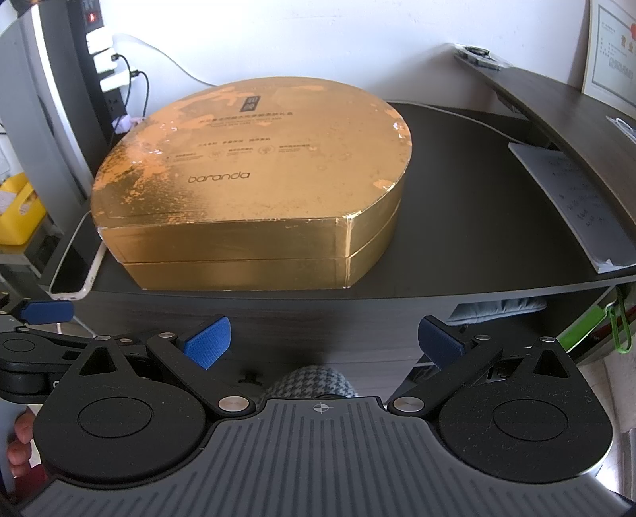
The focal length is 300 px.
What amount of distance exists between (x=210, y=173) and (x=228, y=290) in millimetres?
112

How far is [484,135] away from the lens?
0.474m

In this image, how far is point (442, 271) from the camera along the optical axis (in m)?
0.288

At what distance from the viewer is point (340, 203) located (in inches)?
8.48

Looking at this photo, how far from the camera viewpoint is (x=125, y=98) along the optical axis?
0.473 metres

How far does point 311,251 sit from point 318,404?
0.178m

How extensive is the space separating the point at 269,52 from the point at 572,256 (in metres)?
0.586

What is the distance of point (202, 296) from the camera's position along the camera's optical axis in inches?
10.78

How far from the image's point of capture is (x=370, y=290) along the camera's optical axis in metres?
0.274

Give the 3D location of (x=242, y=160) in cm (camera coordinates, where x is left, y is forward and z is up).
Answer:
(7.5, 24.9, 8.6)

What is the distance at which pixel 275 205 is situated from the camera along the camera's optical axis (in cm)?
21.5

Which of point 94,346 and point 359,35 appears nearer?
point 94,346

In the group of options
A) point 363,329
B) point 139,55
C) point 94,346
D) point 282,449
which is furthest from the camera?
point 139,55

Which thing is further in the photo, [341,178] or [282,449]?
[341,178]

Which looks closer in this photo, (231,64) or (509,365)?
(509,365)

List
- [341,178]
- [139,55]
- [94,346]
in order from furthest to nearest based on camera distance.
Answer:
[139,55]
[341,178]
[94,346]

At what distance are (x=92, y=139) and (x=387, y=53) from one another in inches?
24.12

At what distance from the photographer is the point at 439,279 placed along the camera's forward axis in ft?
0.926

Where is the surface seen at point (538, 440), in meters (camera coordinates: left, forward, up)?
(-0.042, 0.039, -0.036)

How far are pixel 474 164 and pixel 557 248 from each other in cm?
18.4

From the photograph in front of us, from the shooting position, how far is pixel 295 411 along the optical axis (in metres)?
0.055

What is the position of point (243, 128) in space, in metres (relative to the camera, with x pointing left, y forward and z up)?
(0.087, 0.284, 0.134)

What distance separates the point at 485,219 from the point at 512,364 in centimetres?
31.2
